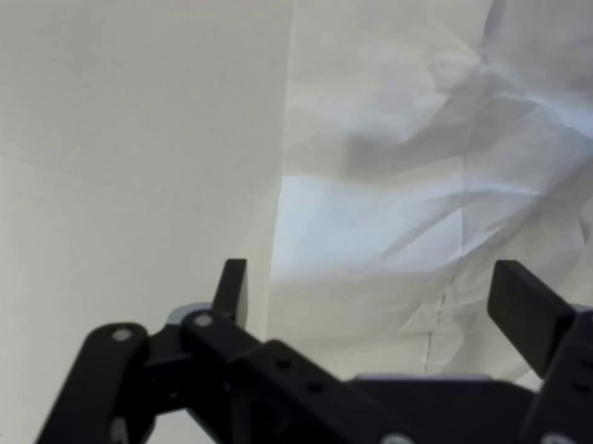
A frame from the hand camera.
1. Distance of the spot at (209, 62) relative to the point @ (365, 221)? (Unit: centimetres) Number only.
10.2
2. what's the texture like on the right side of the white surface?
wrinkled and creased
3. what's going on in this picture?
a robot's black gripper is held open over a pale surface, part of it smooth and part of it creased.
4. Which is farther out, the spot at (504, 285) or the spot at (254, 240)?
spot at (254, 240)
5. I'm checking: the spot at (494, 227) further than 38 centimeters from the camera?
No
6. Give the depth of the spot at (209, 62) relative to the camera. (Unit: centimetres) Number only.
19.2
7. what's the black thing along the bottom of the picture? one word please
gripper
